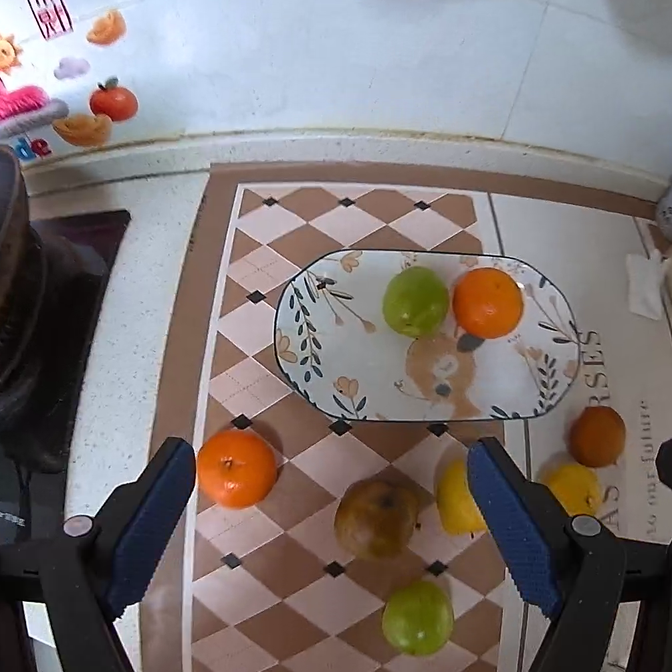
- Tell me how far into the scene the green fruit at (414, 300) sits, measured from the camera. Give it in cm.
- 32.0 cm.
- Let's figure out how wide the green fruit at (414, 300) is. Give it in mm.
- I'd say 55 mm.
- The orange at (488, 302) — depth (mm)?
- Roughly 320 mm.
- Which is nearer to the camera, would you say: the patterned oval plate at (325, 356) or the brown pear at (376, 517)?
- That's the brown pear.
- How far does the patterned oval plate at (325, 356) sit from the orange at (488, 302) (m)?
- The distance is about 0.145 m.
